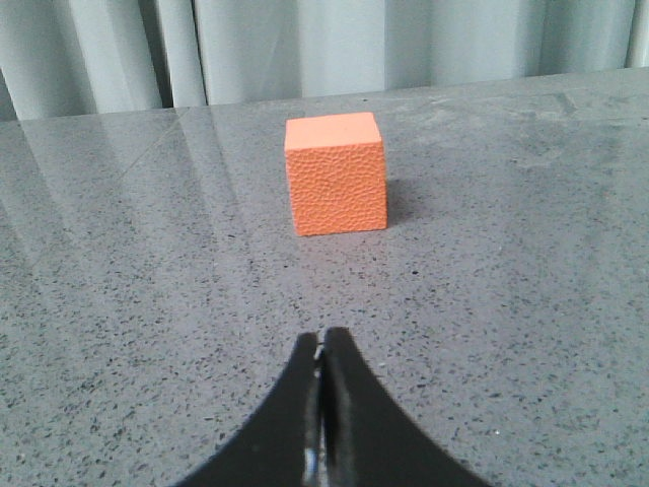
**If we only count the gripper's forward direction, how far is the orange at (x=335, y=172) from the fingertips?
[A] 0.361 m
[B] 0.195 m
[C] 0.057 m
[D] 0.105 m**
B

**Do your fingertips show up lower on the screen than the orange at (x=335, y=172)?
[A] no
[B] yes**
B

